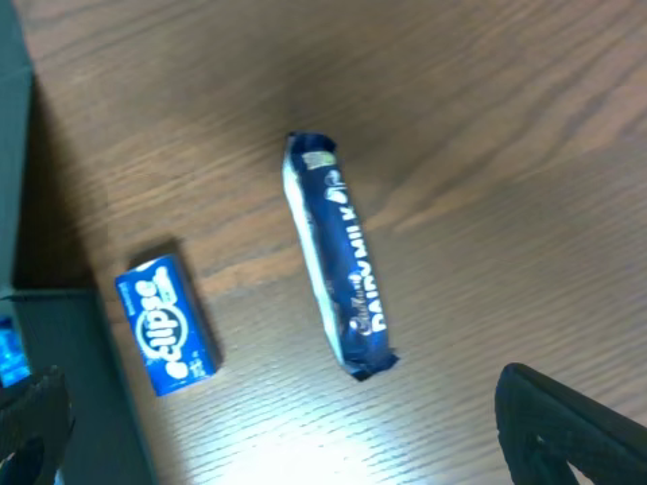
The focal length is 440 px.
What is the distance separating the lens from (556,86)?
0.931ft

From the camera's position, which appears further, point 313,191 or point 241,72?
point 241,72

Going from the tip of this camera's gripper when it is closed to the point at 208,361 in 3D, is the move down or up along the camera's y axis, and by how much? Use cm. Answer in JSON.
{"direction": "down", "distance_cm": 3.6}

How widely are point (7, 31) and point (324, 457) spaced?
14.42 inches

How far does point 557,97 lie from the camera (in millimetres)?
283

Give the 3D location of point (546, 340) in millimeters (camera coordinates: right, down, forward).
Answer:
(130, 58, 272)

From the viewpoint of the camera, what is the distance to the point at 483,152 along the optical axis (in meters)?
0.28

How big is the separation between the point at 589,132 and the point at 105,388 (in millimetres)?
331

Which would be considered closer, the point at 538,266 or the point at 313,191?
the point at 313,191

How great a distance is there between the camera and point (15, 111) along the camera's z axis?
266 millimetres

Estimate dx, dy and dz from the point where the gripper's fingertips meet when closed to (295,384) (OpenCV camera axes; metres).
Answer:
(-0.007, 0.054, 0.177)

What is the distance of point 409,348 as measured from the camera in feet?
0.89

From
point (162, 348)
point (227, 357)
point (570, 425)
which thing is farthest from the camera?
point (227, 357)

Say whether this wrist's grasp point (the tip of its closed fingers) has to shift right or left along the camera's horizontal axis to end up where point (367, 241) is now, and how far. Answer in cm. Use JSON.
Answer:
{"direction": "right", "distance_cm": 3.7}

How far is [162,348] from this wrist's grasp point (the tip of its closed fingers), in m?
0.18

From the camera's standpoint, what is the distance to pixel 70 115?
28.6 cm

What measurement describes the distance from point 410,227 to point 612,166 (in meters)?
0.12

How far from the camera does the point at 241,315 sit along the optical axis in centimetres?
27.4

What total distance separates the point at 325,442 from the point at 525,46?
0.28 metres

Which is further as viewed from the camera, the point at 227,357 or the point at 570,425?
the point at 227,357

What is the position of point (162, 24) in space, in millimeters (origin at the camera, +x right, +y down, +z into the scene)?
(-112, -151, 291)

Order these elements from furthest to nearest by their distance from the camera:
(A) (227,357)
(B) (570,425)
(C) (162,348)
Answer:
(A) (227,357)
(C) (162,348)
(B) (570,425)

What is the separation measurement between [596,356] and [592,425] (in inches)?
9.27

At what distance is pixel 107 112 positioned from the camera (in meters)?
0.29

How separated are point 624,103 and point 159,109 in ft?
0.96

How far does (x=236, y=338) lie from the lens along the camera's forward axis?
0.897 ft

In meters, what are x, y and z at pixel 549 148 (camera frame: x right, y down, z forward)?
(0.136, -0.057, 0.281)
